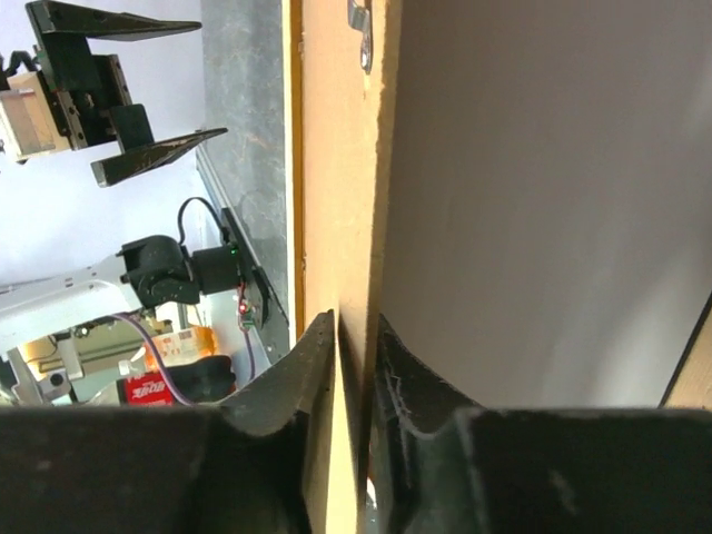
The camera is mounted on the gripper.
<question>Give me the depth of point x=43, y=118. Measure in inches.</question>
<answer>Looks like 13.7 in.</answer>
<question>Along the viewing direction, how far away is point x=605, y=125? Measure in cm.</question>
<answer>14.8 cm.</answer>
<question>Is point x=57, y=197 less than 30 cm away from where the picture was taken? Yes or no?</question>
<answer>No</answer>
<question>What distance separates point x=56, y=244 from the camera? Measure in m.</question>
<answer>0.864 m or so.</answer>
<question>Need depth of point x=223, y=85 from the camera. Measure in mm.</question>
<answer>I'd say 610 mm.</answer>
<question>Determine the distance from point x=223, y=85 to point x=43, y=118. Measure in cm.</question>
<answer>About 29.5 cm, straight-line.</answer>
